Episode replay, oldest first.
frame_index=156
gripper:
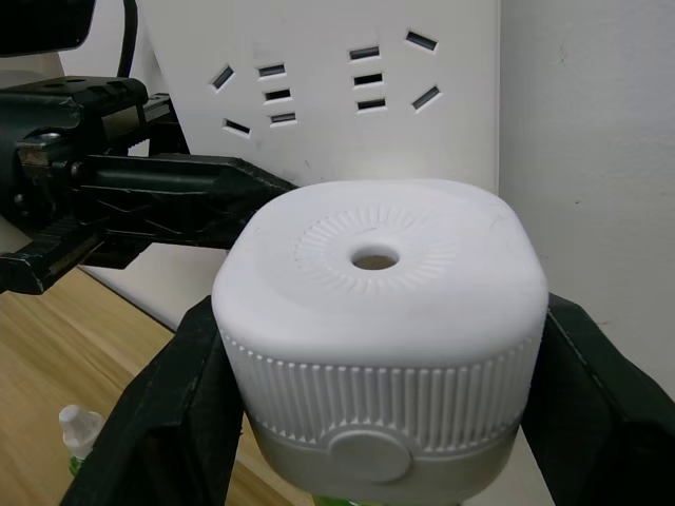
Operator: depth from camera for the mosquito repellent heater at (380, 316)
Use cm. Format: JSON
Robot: {"answer_cm": 6.1}
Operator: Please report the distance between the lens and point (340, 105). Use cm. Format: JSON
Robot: {"answer_cm": 10.4}
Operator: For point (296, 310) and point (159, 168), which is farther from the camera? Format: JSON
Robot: {"answer": "point (159, 168)"}
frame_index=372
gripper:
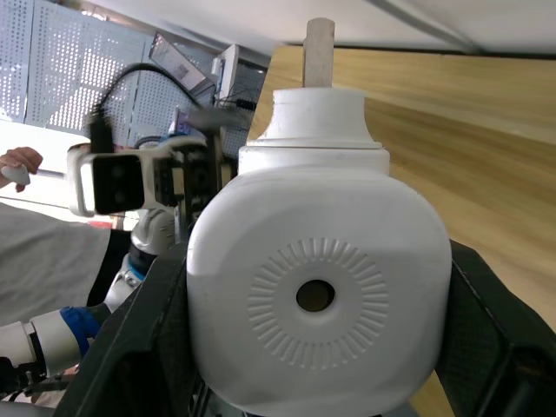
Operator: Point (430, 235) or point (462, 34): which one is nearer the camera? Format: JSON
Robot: {"answer": "point (430, 235)"}
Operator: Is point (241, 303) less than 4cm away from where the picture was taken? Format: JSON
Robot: {"answer": false}
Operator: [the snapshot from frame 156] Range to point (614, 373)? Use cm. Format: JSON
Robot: {"answer_cm": 6.2}
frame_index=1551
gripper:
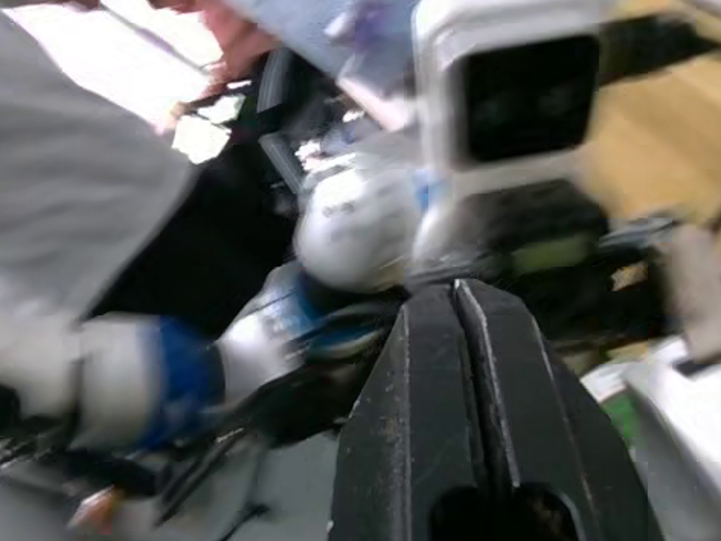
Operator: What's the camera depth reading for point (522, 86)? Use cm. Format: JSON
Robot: {"answer_cm": 14.8}
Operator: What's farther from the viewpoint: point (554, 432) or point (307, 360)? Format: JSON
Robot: {"answer": "point (307, 360)"}
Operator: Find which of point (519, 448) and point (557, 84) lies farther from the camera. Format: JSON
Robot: {"answer": "point (557, 84)"}
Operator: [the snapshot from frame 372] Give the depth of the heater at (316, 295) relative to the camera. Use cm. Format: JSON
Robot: {"answer_cm": 7.4}
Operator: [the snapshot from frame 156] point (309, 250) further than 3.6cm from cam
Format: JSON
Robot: {"answer": true}
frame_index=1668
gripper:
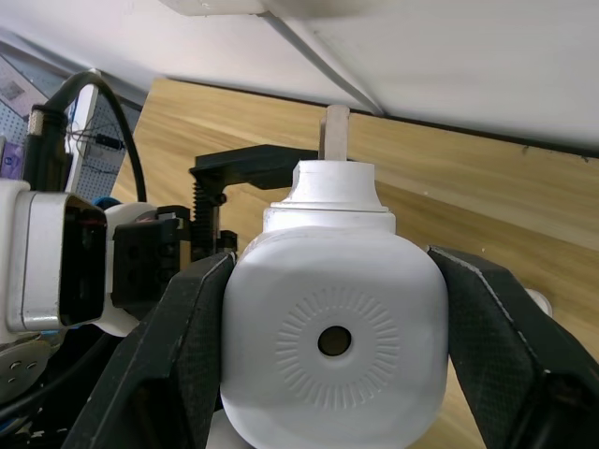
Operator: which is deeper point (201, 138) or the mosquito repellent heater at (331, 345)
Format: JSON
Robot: {"answer": "point (201, 138)"}
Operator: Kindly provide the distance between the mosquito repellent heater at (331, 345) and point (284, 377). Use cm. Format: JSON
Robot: {"answer_cm": 1.3}
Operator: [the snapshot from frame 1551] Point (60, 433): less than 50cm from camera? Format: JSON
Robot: {"answer": true}
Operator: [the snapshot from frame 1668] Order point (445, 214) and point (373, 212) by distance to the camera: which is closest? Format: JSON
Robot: {"answer": "point (373, 212)"}
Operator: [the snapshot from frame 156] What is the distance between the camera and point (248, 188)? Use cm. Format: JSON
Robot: {"answer_cm": 10.6}
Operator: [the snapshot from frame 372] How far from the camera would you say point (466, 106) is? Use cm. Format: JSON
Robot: {"answer_cm": 28.2}
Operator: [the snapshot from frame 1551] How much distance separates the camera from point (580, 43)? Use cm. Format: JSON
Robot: {"answer_cm": 14.1}
